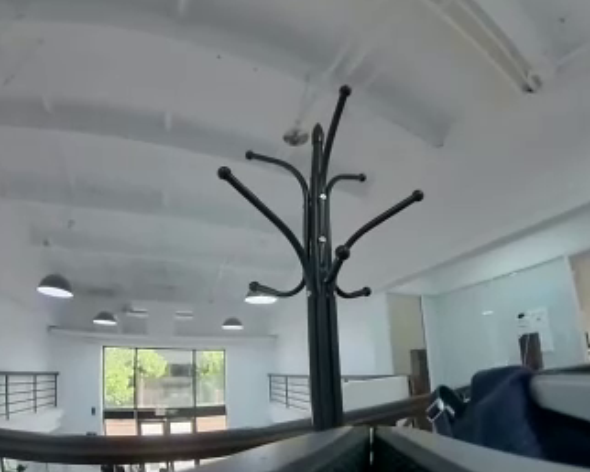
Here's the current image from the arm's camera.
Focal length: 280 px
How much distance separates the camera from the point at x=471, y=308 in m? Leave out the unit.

3.73

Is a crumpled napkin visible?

no

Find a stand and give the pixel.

x=323, y=275

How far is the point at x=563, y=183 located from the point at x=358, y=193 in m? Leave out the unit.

2.64

